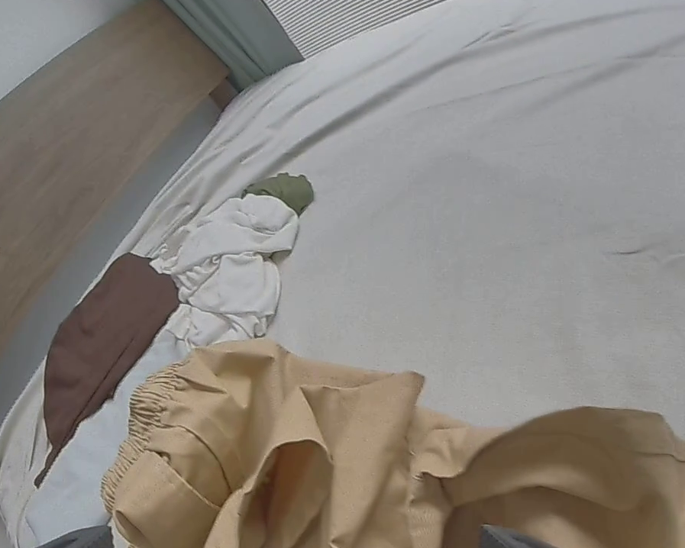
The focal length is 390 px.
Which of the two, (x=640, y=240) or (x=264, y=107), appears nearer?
(x=640, y=240)

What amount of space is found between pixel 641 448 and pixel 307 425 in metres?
0.152

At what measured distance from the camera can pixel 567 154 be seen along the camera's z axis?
1.161 ft

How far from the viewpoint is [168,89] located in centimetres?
113.8

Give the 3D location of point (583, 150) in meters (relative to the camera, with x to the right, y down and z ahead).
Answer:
(0.229, -0.121, 0.347)

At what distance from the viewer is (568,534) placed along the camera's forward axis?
13.8 cm

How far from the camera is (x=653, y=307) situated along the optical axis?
0.224 metres

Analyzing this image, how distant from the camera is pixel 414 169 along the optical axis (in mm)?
463

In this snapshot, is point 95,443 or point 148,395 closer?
point 148,395

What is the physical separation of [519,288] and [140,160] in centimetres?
107.5

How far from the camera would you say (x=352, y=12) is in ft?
3.823

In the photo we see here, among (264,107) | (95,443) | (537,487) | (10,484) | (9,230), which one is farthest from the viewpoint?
(264,107)

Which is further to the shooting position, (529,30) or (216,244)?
(529,30)

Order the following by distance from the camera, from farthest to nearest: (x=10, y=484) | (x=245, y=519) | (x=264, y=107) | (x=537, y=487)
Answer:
(x=264, y=107) → (x=10, y=484) → (x=245, y=519) → (x=537, y=487)

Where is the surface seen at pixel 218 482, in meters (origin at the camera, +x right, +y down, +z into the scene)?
(-0.080, 0.136, 0.228)

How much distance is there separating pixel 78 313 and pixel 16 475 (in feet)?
1.068

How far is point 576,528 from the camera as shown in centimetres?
13.7

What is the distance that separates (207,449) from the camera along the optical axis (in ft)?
0.742

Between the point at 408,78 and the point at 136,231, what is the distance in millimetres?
689

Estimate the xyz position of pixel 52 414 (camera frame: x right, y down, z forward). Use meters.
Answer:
(-0.409, 0.190, 0.444)

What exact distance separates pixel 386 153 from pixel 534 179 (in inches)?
8.46

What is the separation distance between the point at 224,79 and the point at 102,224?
717mm

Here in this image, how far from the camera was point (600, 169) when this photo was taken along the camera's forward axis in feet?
1.055
